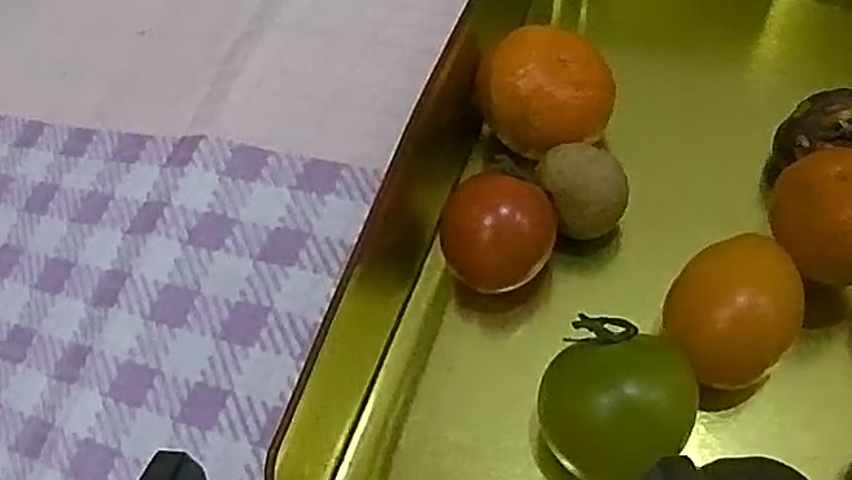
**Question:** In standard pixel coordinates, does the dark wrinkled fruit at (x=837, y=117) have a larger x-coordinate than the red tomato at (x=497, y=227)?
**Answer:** Yes.

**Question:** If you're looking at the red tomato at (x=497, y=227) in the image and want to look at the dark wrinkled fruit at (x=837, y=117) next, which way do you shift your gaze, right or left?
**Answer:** Right.

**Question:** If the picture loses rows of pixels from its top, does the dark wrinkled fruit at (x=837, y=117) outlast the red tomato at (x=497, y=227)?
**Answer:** No.

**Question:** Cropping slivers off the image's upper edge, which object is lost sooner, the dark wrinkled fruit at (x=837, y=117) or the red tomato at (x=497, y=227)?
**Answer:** The dark wrinkled fruit.

